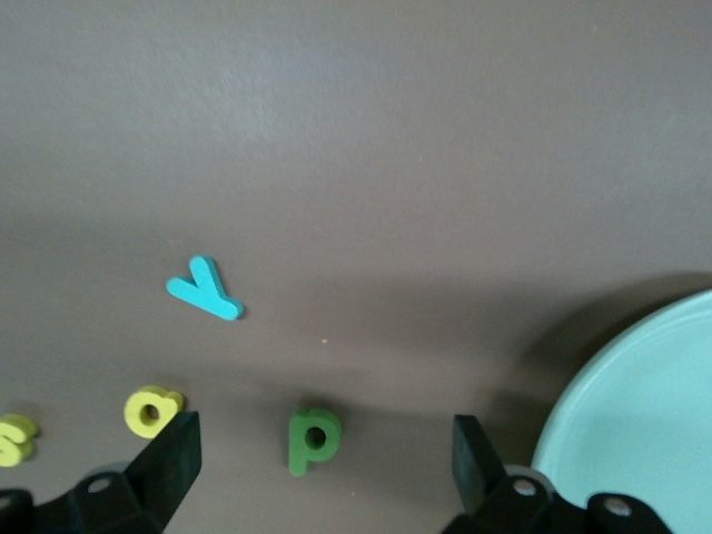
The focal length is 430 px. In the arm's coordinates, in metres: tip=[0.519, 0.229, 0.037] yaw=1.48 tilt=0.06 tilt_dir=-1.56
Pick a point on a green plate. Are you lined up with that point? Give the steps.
Green plate: at (645, 412)
Going straight down, the gripper lands at: (341, 381)
Gap right in the picture: about 0.140 m
Gap up in the picture: about -0.011 m
Picture right, in the arm's axes = (cos(yaw), sin(yaw)) = (cos(1.48), sin(1.48)) = (0.091, 0.996)
Picture up, in the arm's axes = (-sin(yaw), cos(yaw)) = (-0.996, 0.091)
Move = gap right * picture right + gap up * picture up = 0.140 * (0.091, 0.996) + (-0.011) * (-0.996, 0.091) = (0.024, 0.138) m
Target = tip + move = (0.519, 0.229) + (0.024, 0.138) = (0.543, 0.367) m
Length of the move = sqrt(0.024^2 + 0.138^2) = 0.140 m
Lined up (within 0.02 m)? 0.140 >= 0.02, so no
